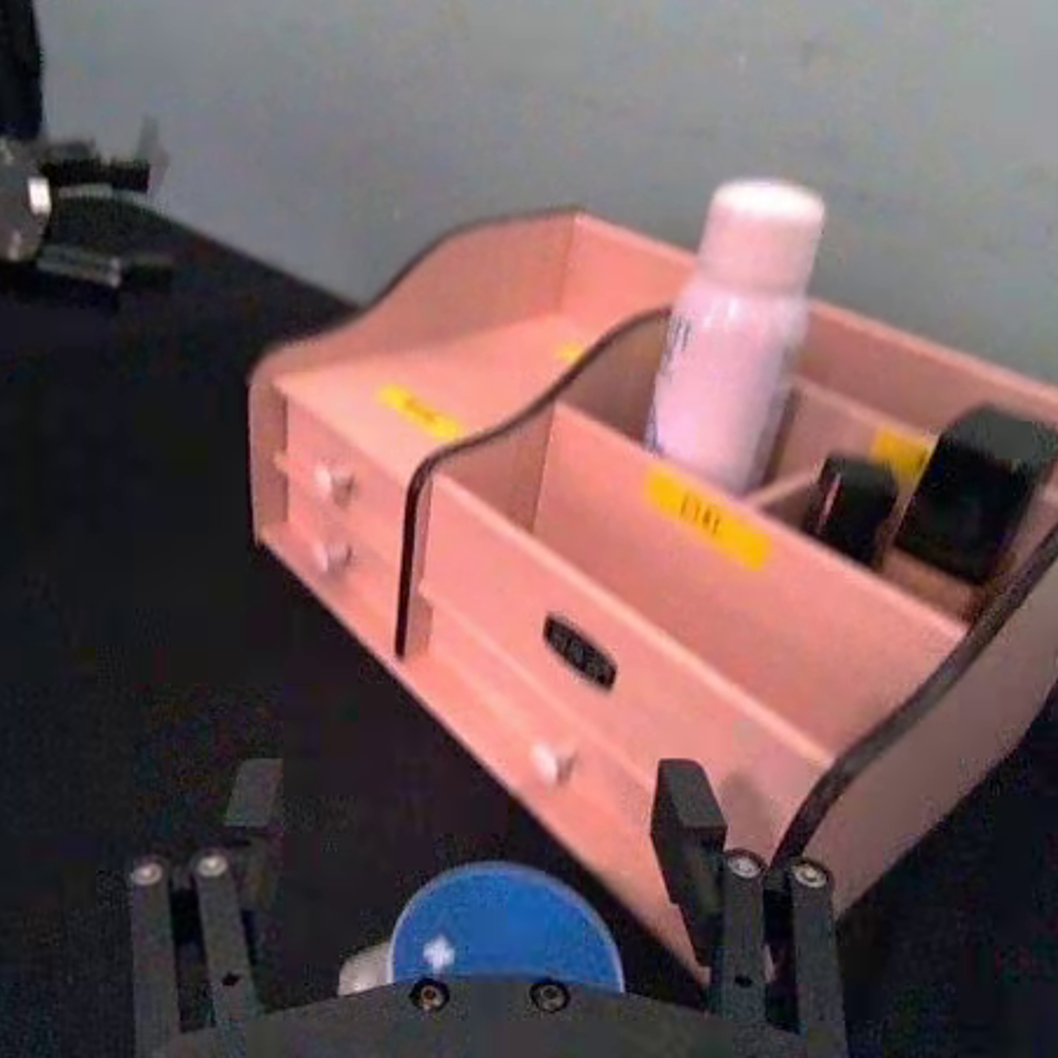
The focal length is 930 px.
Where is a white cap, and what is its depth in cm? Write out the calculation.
Location: (764, 228)
Edge pixels: (707, 219), (816, 246)
Apparent size = sqrt((816 - 707)**2 + (246 - 219)**2) = 112 px
Physical size ~ 3.4 cm
Distance from the camera = focal length * physical size / apparent size = 930 * 3.4 / 112 = 28.2 cm
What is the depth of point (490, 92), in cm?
56.4
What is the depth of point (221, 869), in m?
0.134
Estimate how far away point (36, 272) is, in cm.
40.1
